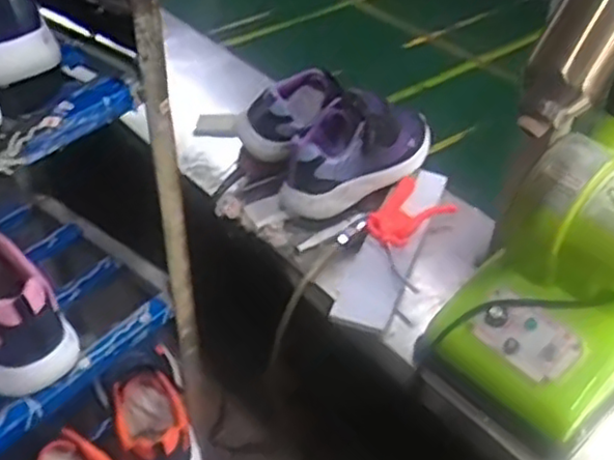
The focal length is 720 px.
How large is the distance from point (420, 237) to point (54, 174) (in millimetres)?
647

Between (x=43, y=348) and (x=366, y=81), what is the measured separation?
0.94m

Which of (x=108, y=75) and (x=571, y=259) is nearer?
(x=108, y=75)

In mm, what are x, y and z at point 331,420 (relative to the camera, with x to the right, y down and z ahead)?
(52, 401, 1523)

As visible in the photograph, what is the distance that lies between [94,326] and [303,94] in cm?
58.6

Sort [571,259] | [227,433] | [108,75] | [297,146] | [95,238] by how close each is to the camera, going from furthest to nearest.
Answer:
1. [227,433]
2. [297,146]
3. [95,238]
4. [571,259]
5. [108,75]

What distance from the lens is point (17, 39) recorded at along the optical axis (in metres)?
0.52

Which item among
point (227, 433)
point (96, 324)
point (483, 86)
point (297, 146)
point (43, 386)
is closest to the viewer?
point (43, 386)

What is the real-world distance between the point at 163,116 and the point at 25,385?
0.851 feet

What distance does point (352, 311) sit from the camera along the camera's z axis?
828 millimetres

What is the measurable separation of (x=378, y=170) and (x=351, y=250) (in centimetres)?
11.1

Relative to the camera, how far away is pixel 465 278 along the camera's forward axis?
0.92 meters

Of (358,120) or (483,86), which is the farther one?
(483,86)

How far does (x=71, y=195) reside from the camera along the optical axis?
121.2 cm

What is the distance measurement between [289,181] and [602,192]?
376 mm

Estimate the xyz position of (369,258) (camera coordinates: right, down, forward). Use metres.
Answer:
(0.077, 0.035, 0.882)

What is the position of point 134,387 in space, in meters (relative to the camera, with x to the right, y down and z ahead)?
(-0.196, 0.180, 0.823)

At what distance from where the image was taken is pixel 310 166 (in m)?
0.88

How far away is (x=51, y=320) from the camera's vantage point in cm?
61.9

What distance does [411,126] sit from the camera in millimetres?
971

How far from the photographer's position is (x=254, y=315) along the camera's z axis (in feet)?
5.34

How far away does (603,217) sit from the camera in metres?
0.67

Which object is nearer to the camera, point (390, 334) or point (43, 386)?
point (43, 386)
